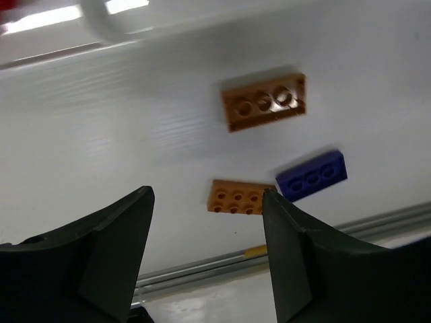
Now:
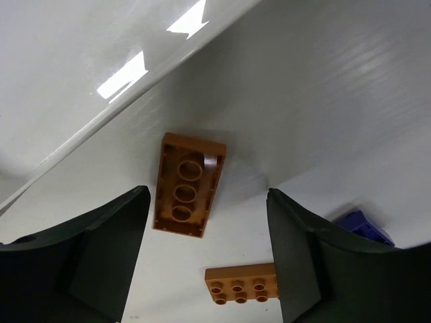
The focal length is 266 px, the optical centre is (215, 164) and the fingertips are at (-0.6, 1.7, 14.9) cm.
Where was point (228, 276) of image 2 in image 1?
[233, 186]
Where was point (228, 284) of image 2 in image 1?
[231, 193]
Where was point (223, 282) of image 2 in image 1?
[228, 191]
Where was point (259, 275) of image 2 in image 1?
[255, 189]
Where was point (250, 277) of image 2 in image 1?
[248, 190]
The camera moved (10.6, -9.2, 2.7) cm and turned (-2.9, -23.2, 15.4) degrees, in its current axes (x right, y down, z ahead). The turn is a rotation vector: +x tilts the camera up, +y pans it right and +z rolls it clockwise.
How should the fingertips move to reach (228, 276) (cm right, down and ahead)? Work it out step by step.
Same point in image 1: (233, 186)
Lens distortion: small
Corrected for the turn = (233, 186) rotated by (2.9, 23.2, -15.4) degrees = (354, 152)
Shift in x = 354 - 228 = 126 px
Pixels from centre = 354 - 215 = 139 px
Depth = (focal length * move right - pixels from centre * move ahead) / shift = (266 * 10.6 - 139 * 2.7) / 126 = (2819.6 - 375.3) / 126 = 2444.3 / 126 = 19.4 cm
Right of the camera = (x - centre x) * depth / focal length = (228 - 215) * 19.4 / 266 = 0.9 cm
Down from the camera = (y - centre y) * depth / focal length = (276 - 164) * 19.4 / 266 = 8.2 cm
Offset = (right, down, depth) - fingertips = (0.9, 8.2, 19.4) - (-0.6, 1.7, 14.9) = (1.5, 6.5, 4.5) cm
Between the fingers? no
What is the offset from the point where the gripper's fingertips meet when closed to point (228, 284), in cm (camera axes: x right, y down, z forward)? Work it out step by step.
Same point in image 1: (231, 193)
Lens distortion: small
Corrected for the turn = (231, 193) rotated by (2.9, 23.2, -15.4) degrees = (353, 160)
Shift in x = 353 - 228 = 125 px
Pixels from centre = 353 - 215 = 138 px
Depth = (focal length * move right - pixels from centre * move ahead) / shift = (266 * 10.6 - 138 * 2.7) / 125 = (2819.6 - 372.6) / 125 = 2447 / 125 = 19.6 cm
Right of the camera ≈ 1.0 cm
Down from the camera ≈ 9.0 cm
Offset = (right, down, depth) - fingertips = (1.0, 9.0, 19.6) - (-0.6, 1.7, 14.9) = (1.6, 7.3, 4.7) cm
Between the fingers? no
